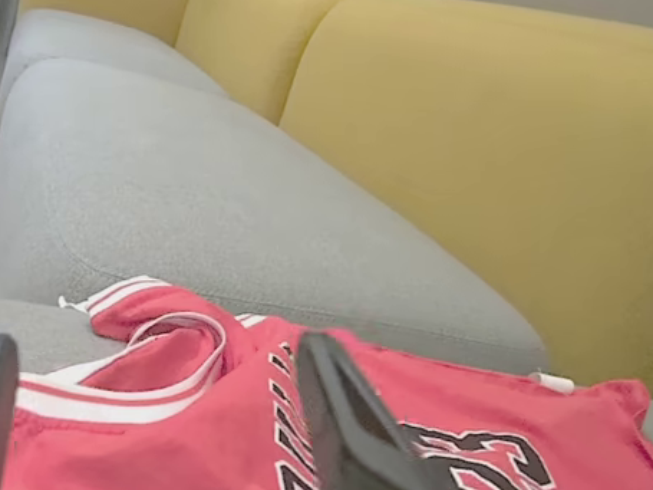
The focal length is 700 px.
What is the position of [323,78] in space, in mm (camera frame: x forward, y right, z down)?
(1561, -12, -351)

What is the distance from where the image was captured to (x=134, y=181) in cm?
72.6

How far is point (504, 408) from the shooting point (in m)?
0.420

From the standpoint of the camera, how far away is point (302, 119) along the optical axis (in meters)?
1.602

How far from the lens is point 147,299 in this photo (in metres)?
0.388

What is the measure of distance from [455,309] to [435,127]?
47.6cm

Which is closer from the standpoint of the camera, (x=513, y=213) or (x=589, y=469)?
(x=589, y=469)

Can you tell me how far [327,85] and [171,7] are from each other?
136.2 cm

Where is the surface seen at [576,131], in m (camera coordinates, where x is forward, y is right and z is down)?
(0.929, 0.285, -0.131)

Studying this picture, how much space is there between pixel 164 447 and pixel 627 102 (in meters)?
0.781

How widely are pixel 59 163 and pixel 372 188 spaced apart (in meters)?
0.633

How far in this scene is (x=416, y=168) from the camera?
46.66 inches

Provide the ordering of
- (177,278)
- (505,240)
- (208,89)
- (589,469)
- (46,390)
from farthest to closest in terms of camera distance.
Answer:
(208,89) > (505,240) > (177,278) > (589,469) > (46,390)

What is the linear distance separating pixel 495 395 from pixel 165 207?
0.371 metres

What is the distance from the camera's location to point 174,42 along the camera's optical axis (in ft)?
8.795

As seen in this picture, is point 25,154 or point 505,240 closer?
point 25,154

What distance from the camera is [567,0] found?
1461 millimetres

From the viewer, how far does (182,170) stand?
2.675 feet

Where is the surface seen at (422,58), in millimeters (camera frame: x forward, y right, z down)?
(1260, 150, -307)

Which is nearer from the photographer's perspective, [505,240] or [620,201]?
[620,201]

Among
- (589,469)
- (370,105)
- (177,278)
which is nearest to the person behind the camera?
(589,469)

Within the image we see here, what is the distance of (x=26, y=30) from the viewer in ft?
6.542

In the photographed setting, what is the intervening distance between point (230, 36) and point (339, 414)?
212.5cm
